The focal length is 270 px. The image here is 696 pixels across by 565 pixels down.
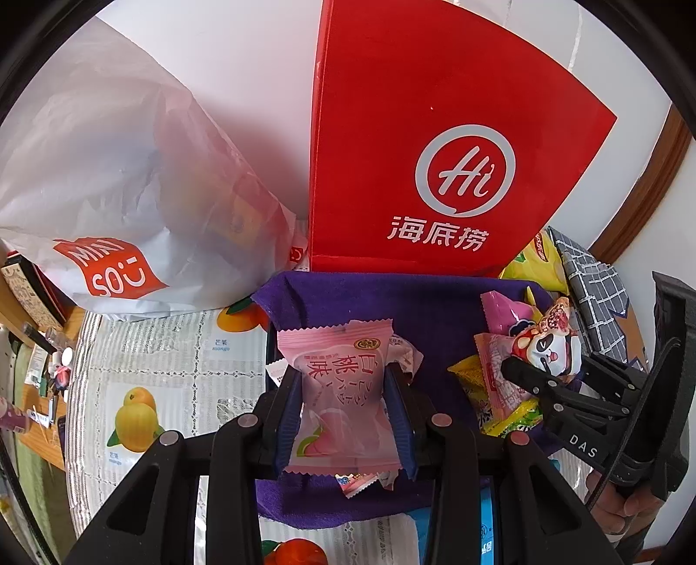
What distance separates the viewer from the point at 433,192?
18.2 centimetres

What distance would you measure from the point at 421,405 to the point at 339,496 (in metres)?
0.147

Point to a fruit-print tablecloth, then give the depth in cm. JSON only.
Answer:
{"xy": [152, 369], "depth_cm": 20.6}

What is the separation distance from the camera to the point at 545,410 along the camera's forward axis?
0.390 feet

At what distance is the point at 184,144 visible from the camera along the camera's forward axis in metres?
0.120

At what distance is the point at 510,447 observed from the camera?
0.198ft

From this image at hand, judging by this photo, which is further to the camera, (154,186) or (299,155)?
(299,155)

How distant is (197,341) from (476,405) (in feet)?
0.879

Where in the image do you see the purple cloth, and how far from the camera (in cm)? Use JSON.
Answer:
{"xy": [435, 313], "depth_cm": 27.6}

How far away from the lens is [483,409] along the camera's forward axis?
19.7 centimetres

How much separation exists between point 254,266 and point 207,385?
0.380 ft

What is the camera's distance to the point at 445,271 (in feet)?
0.864

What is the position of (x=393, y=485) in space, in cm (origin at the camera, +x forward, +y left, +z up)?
(17.7, -4.1, -14.9)

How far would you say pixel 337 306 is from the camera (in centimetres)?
26.1

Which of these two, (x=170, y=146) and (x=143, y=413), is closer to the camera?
(x=170, y=146)

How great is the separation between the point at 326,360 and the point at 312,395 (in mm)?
17

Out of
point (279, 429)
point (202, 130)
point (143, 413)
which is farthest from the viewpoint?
point (143, 413)

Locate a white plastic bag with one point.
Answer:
[109,174]

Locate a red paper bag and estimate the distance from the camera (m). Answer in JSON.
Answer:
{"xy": [435, 130], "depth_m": 0.137}

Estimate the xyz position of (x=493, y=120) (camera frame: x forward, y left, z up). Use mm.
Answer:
(125, -98, 120)

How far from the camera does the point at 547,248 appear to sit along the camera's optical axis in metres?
0.326

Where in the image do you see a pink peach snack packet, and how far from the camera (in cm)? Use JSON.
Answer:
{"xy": [339, 391], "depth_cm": 11.2}
